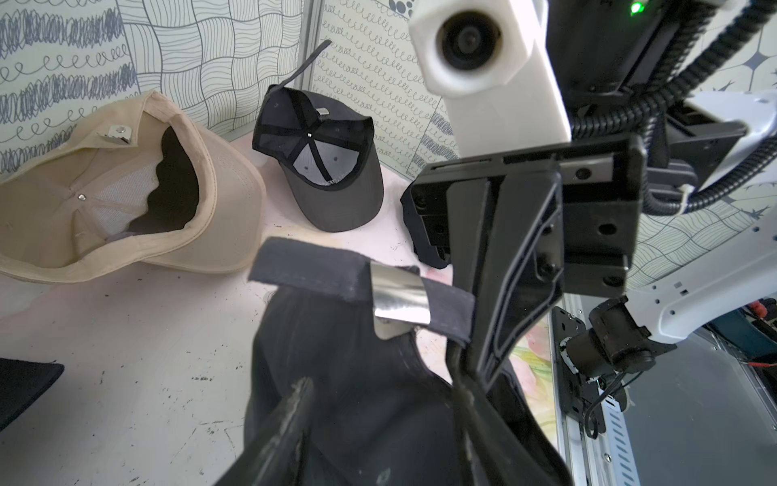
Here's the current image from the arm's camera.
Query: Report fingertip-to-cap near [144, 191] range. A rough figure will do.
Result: 450 mm away.
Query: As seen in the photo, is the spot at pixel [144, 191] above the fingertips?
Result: Yes.
